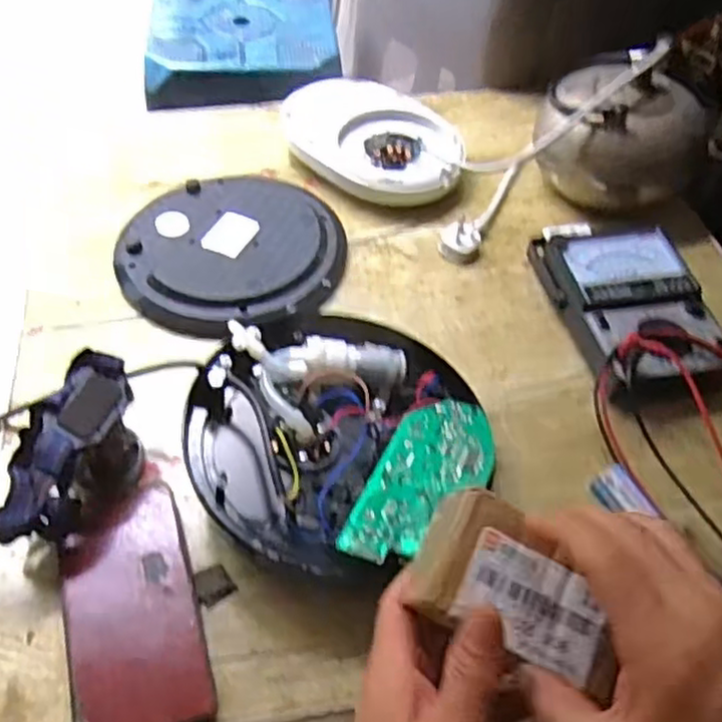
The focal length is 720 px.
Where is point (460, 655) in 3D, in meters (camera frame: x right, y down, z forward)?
(0.045, 0.132, 0.323)

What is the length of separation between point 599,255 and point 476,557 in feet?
1.265

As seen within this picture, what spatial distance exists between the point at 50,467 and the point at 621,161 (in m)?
0.569

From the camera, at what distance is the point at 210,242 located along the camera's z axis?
2.202ft

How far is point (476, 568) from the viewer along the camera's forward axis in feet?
1.148

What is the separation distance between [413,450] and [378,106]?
17.12 inches

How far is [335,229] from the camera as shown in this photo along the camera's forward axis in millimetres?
697

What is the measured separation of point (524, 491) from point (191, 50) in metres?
0.715

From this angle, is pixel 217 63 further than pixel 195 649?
Yes

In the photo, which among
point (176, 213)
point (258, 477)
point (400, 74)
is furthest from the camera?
point (400, 74)

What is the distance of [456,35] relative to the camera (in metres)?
1.130

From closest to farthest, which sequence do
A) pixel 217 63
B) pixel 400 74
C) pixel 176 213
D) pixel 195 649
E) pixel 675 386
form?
pixel 195 649
pixel 675 386
pixel 176 213
pixel 217 63
pixel 400 74

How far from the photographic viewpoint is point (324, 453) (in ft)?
1.728

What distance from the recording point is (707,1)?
82.2 centimetres

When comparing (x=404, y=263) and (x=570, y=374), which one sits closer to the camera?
(x=570, y=374)

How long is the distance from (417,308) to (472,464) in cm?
20.0

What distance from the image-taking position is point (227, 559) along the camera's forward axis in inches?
19.92

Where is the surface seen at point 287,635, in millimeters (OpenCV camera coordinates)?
(-48, 177, 466)

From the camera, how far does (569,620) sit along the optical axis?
35.4cm

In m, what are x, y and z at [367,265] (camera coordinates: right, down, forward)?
(0.006, -0.091, 0.688)

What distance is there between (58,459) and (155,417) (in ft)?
0.354

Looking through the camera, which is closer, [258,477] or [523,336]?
[258,477]

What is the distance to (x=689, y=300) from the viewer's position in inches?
24.24
